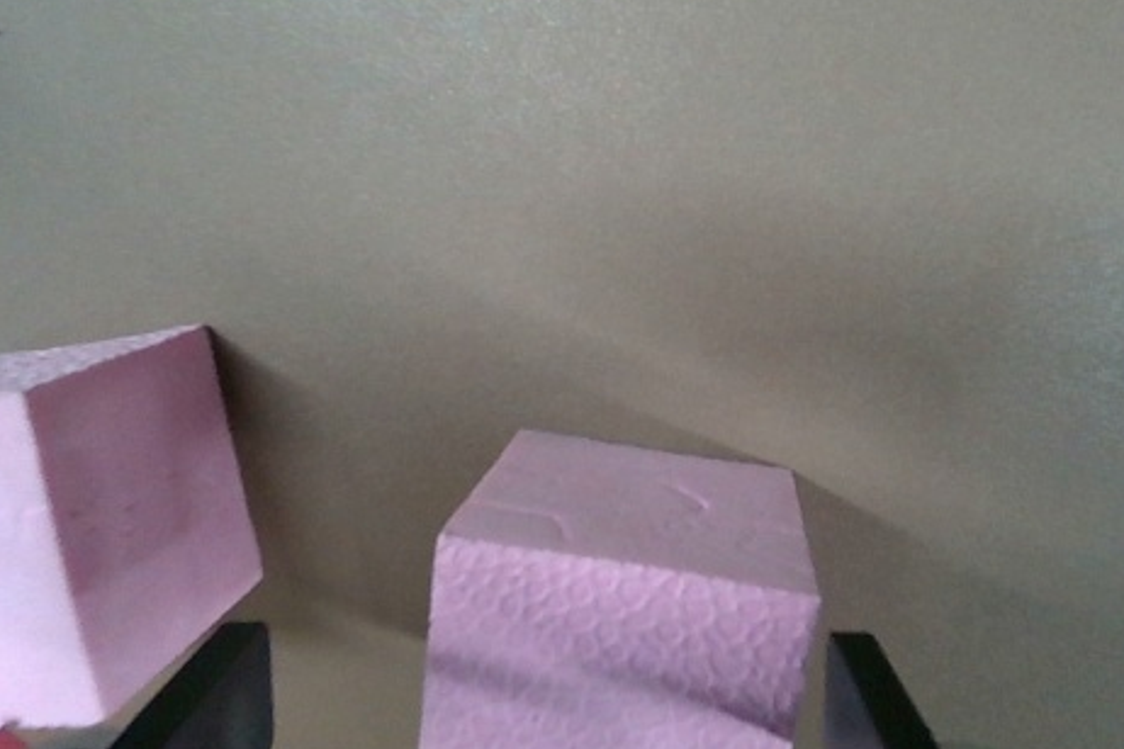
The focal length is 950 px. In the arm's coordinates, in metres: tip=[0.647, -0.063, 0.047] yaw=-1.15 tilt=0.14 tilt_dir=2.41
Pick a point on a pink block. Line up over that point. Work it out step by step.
Pink block: pixel (626, 592)
Spot straight below the gripper: (549, 680)
Gap right in the picture ≈ 0.016 m
Gap up in the picture ≈ 0.023 m
Picture right, in the arm's axes = (cos(yaw), sin(yaw)) = (cos(-1.15), sin(-1.15)) = (0.408, -0.913)
Picture up, in the arm's axes = (-sin(yaw), cos(yaw)) = (0.913, 0.408)
Move = gap right × picture right + gap up × picture up = 0.016 × (0.408, -0.913) + 0.023 × (0.913, 0.408) = (0.028, -0.005) m
Goal = tip + move = (0.647, -0.063) + (0.028, -0.005) = (0.675, -0.068) m
Length of the move = √(0.028² + (-0.005)²) = 0.028 m
Lined up before moving (within 0.02 m)? 0.028 ≥ 0.02, so no
